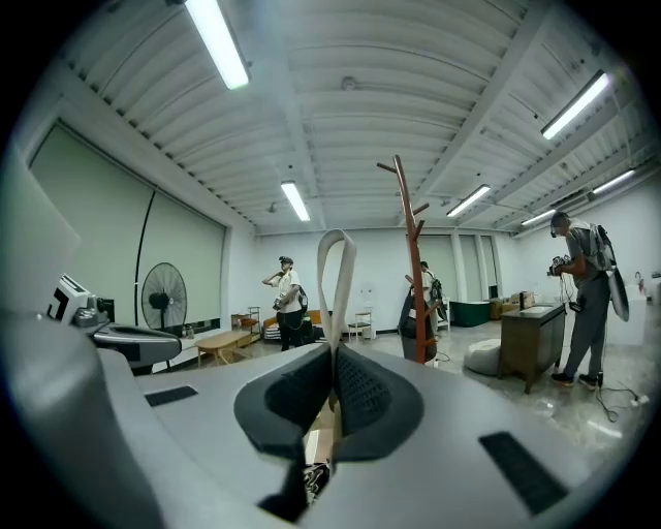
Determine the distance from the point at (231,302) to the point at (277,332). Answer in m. 1.4 m or so.
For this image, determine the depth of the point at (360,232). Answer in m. Around 4.8 m.
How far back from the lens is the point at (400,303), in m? It's 4.3 m away.
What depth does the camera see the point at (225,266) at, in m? Roughly 3.6 m from the viewpoint.
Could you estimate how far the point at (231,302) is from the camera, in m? I'd say 3.6 m.
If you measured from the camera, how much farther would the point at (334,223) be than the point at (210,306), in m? Around 1.6 m, I think.
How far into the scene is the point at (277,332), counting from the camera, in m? 3.8 m, roughly.
